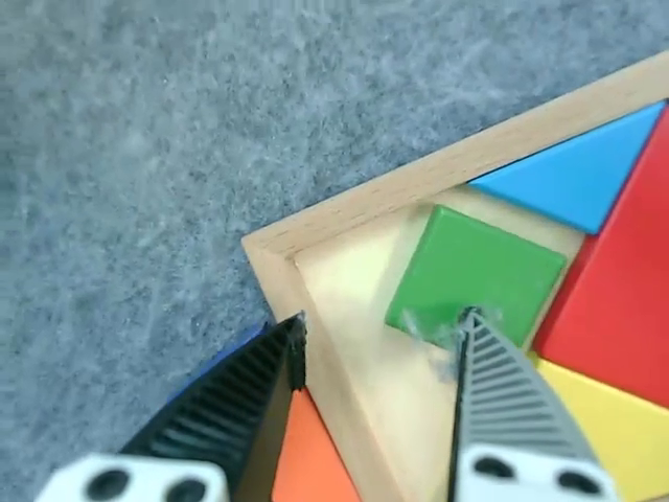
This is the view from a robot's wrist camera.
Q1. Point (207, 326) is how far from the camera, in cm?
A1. Around 14.3 cm.

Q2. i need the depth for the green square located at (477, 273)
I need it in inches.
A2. Around 4.8 in.

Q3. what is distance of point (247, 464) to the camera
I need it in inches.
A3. Around 3.2 in.

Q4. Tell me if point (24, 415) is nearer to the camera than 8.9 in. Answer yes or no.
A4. Yes.

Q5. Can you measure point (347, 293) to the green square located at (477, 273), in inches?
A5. Around 1.4 in.

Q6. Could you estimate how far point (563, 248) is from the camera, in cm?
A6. Around 12.4 cm.

